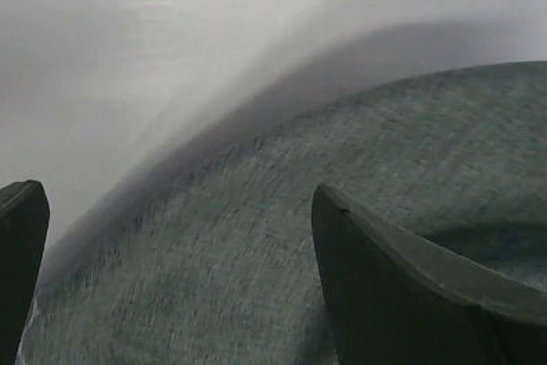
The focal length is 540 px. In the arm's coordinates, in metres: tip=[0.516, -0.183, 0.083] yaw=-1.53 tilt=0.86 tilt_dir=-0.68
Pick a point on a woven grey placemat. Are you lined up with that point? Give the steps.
Woven grey placemat: at (183, 344)
Where the gripper would land, going straight down: (72, 133)
Error right in the picture ≈ 0.052 m
Error up in the picture ≈ -0.118 m
Picture right, in the arm's axes = (cos(yaw), sin(yaw)) = (cos(-1.53), sin(-1.53)) = (0.041, -0.999)
Picture up, in the arm's axes = (-sin(yaw), cos(yaw)) = (0.999, 0.041)
Move = error right × picture right + error up × picture up = 0.052 × (0.041, -0.999) + (-0.118) × (0.999, 0.041) = (-0.116, -0.057) m
Goal = tip + move = (0.516, -0.183) + (-0.116, -0.057) = (0.400, -0.240) m
Length of the move = √((-0.116)² + (-0.057)²) = 0.129 m
Lined up (within 0.02 m)? 0.129 ≥ 0.02, so no
